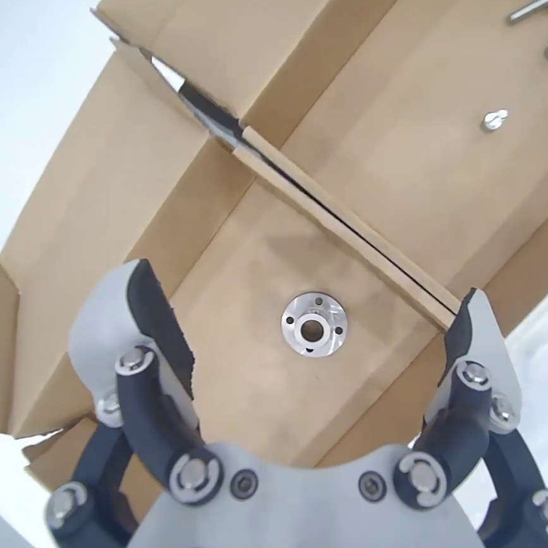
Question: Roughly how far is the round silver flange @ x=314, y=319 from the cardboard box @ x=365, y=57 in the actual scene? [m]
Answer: Approximately 0.213 m

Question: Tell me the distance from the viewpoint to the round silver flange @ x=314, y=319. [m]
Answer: Approximately 0.251 m

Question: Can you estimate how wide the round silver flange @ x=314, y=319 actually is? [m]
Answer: Approximately 0.056 m

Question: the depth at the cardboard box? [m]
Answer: Approximately 0.233 m

